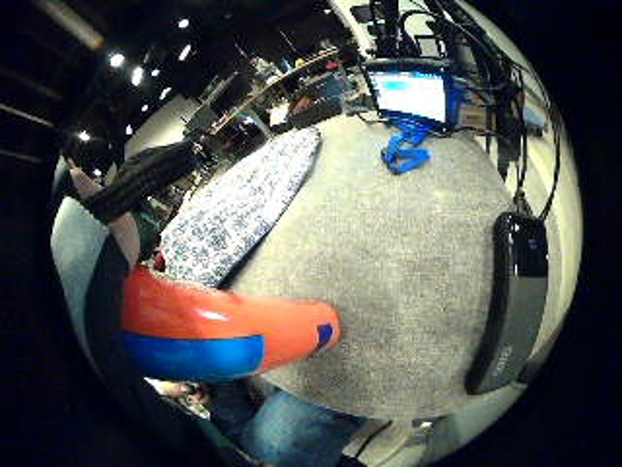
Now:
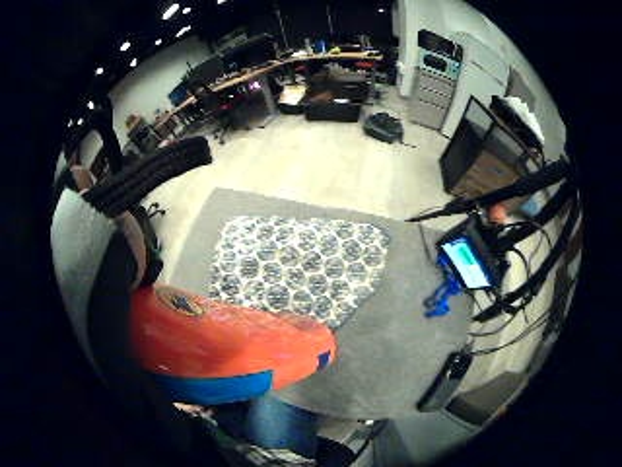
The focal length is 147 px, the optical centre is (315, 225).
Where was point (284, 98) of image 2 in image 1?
[274, 120]
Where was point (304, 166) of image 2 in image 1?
hidden
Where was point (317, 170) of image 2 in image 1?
hidden
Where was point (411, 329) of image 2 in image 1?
[374, 197]
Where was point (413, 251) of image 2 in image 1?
[353, 132]
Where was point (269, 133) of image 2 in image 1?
[270, 153]
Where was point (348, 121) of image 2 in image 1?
[333, 115]
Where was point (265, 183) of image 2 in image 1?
hidden
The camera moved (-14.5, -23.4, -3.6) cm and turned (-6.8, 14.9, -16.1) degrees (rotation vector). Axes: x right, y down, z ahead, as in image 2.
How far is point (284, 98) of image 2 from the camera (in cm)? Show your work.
In image 1: (274, 120)
Lens distortion: too large to triangulate
Depth by eye ~ 146.5 cm
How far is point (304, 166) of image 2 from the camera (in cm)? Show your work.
In image 1: hidden, so can't triangulate
Depth by eye ~ 114.0 cm
